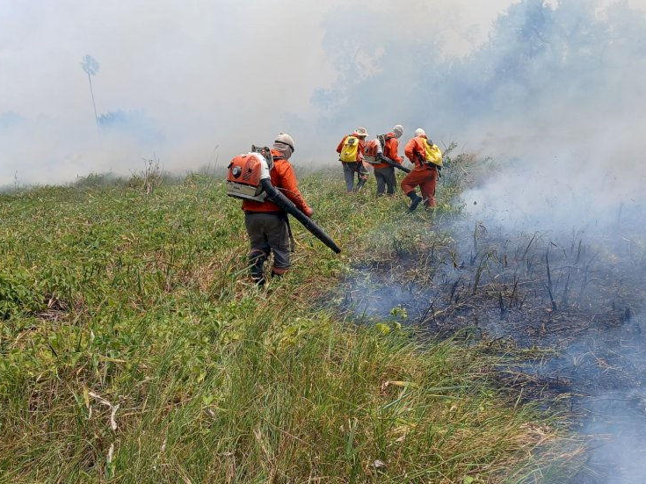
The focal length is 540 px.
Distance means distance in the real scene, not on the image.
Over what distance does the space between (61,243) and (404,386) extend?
17.0ft

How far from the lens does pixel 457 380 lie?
3871 millimetres

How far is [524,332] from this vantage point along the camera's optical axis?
182 inches

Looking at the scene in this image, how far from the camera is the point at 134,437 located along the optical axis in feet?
8.93

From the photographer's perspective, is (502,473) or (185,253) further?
(185,253)

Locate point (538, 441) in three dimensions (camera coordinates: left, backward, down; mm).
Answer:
(-1249, -3122, 1156)

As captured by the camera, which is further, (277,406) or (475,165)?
(475,165)

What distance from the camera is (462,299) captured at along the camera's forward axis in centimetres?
537

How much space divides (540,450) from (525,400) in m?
0.63

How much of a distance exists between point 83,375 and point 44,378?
207 millimetres

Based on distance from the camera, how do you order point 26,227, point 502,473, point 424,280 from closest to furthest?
point 502,473 → point 424,280 → point 26,227

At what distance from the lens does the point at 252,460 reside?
2.71 m

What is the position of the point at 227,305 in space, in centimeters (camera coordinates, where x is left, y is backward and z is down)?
(79, -454, 53)

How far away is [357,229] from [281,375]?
5.15 metres

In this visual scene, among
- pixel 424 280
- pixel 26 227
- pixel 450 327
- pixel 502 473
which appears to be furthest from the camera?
pixel 26 227

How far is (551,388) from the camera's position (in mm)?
3787

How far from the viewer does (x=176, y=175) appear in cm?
1672

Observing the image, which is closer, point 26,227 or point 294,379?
point 294,379

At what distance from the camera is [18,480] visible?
250cm

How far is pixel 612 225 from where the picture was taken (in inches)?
281

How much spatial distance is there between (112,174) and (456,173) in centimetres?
1127

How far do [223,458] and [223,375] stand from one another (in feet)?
2.20

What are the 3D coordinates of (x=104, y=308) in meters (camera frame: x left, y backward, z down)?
(1.77, -4.45, 0.54)
